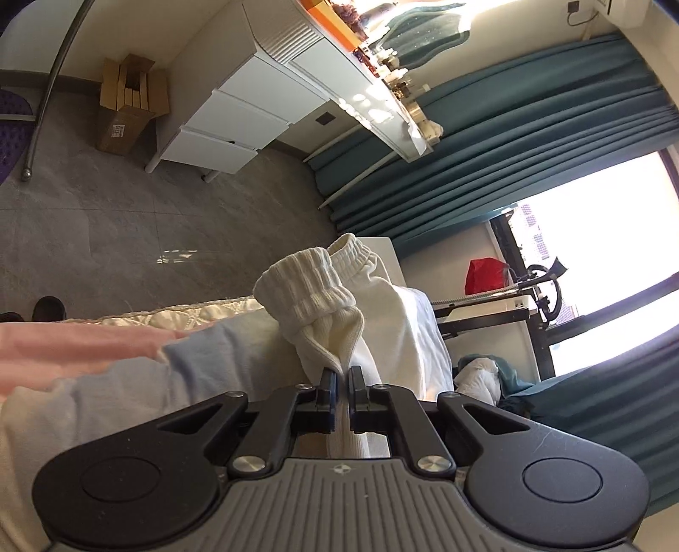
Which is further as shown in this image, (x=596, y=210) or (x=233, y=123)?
(x=596, y=210)

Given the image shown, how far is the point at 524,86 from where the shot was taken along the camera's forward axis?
1.287 metres

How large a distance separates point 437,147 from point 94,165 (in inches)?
66.75

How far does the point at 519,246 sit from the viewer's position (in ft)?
5.355

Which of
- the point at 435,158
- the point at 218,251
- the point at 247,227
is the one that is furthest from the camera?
the point at 435,158

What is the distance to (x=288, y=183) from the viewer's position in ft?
5.705

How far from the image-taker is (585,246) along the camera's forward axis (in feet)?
4.750

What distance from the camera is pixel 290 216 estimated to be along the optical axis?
1644mm

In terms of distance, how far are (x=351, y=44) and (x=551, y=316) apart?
1284 millimetres

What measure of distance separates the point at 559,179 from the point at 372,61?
112.1 centimetres

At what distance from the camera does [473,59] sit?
1302mm

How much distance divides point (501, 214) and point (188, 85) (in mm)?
1649

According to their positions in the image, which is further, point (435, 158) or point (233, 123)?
point (435, 158)

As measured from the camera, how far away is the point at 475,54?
126.0cm

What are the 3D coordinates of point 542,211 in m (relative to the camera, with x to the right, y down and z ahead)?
(1.177, -0.508, 1.542)

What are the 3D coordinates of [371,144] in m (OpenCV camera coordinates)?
(0.174, -0.938, 1.776)

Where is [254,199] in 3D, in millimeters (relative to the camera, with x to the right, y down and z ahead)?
(-431, -476, 1449)

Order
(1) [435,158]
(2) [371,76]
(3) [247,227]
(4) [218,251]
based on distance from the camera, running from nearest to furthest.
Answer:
1. (2) [371,76]
2. (4) [218,251]
3. (3) [247,227]
4. (1) [435,158]

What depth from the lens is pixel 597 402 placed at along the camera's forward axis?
4.070 feet

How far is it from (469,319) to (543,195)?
3.681 ft

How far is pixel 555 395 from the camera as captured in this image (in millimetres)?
1346

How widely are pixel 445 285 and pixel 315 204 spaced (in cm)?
93.0

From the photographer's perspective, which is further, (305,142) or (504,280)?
(305,142)
